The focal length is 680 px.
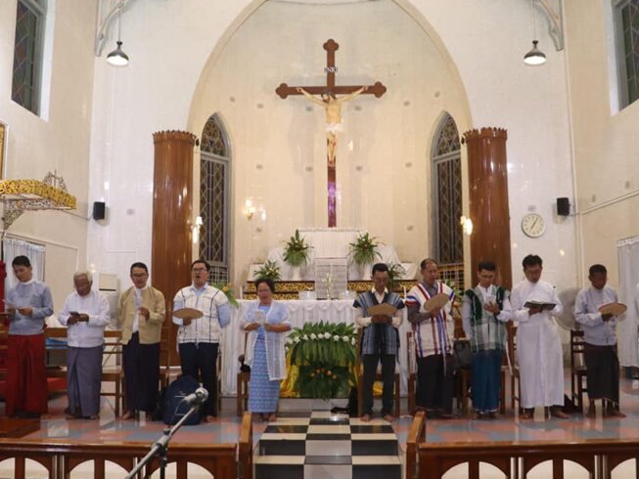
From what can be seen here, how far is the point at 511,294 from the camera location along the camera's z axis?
22.5 ft

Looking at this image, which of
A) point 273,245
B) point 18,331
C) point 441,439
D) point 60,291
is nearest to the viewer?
point 441,439

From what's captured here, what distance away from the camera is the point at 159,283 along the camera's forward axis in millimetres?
11395

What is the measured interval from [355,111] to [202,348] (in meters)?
9.52

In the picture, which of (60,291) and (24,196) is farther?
(60,291)

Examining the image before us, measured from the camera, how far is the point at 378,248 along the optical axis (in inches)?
503

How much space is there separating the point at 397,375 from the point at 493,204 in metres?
5.46

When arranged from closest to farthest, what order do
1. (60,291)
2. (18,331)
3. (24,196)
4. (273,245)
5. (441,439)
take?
(441,439), (18,331), (24,196), (60,291), (273,245)

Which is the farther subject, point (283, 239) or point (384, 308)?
point (283, 239)

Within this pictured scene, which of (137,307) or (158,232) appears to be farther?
(158,232)

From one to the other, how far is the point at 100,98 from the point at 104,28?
1.25 m

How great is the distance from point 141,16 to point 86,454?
10525 mm

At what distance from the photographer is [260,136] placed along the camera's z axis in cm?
1475

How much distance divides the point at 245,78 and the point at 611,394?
34.2 ft

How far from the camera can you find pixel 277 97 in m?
14.8

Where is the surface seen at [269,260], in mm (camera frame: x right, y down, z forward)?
(-936, 395, 12759)

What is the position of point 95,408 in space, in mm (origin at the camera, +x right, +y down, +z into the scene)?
(-2206, 1662, 6698)

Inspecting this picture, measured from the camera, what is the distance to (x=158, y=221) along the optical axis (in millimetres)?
11624

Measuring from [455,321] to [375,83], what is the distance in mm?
7334

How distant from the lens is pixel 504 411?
692cm

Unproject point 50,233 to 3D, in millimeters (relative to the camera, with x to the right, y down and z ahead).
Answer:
(-4111, -97, 10400)

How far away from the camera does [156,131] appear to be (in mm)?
11993

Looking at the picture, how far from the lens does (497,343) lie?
658cm
